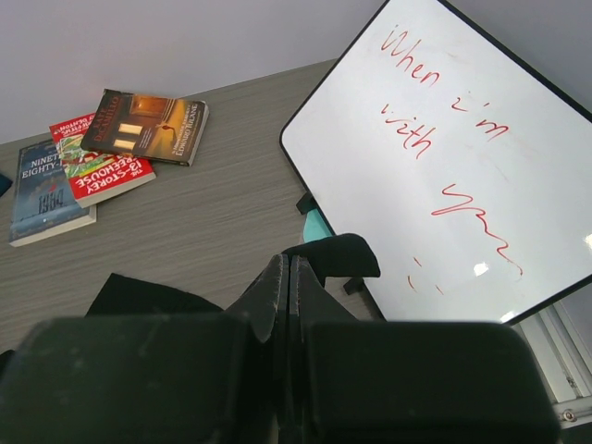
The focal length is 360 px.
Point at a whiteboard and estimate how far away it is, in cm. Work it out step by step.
Pixel: (430, 148)
Opposite edges: (368, 289), (539, 77)
Span in the image = sqrt((539 - 368)**2 + (289 - 77)**2) = 272 px
Actual span ~ 29.5 cm
Depth = focal length * actual span / span in the image = 360 * 29.5 / 272 = 39.0 cm
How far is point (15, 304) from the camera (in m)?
0.555
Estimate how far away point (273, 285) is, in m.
0.108
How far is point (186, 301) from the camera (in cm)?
52.0
